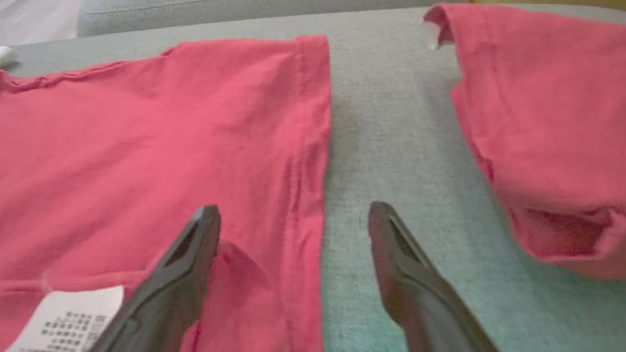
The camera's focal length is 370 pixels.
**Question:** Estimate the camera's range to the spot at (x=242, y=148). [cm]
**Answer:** Somewhere near 16.2 centimeters.

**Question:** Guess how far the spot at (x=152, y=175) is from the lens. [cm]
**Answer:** 16.3 centimeters, roughly.

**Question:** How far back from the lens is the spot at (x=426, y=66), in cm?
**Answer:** Around 23.7 centimeters.

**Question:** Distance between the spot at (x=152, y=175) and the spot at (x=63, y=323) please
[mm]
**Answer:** I get 72 millimeters.

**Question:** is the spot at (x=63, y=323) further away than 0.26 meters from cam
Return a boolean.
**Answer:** False

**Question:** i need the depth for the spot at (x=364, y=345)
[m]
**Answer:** 0.122 meters, roughly.

